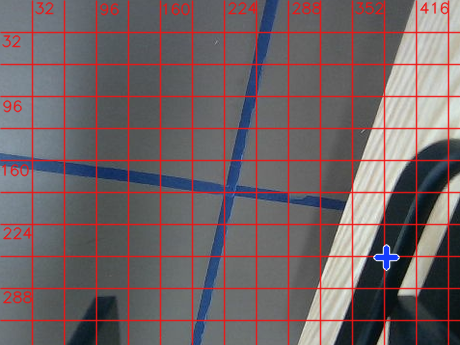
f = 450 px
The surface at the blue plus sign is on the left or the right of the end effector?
Right

